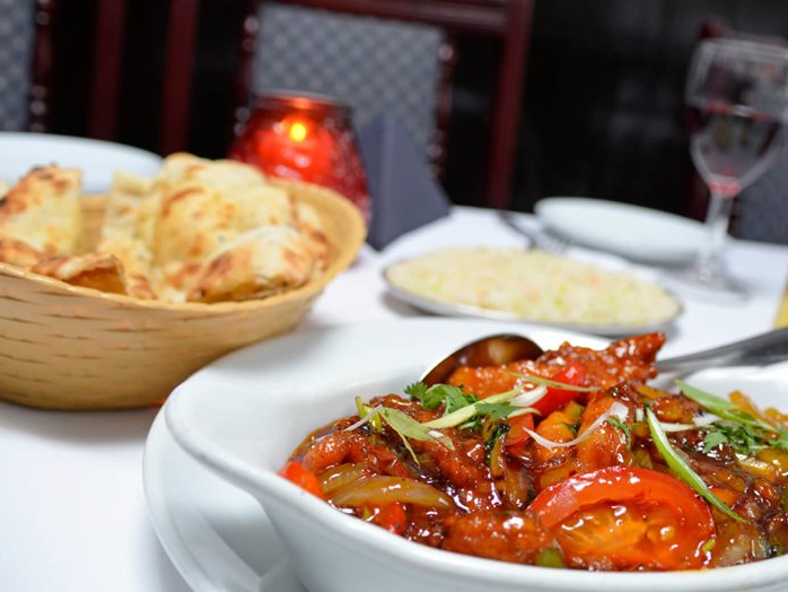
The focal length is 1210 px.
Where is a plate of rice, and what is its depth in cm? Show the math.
Location: (533, 290)
Edge pixels: (384, 272), (680, 308)
Apparent size = √((680 - 384)² + (308 - 272)²) = 298 px
Real size ≈ 17.7 cm
Distance from the camera = focal length · real size / apparent size = 1210 · 17.7 / 298 = 71.9 cm
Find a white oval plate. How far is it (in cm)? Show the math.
Location: (517, 319)
Edge pixels: (388, 292), (675, 330)
Apparent size = √((675 - 388)² + (330 - 292)²) = 290 px
Real size ≈ 16.0 cm
Distance from the camera = focal length · real size / apparent size = 1210 · 16.0 / 290 = 66.8 cm
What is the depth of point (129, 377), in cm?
51.4
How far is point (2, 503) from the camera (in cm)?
45.8
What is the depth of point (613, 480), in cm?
44.1
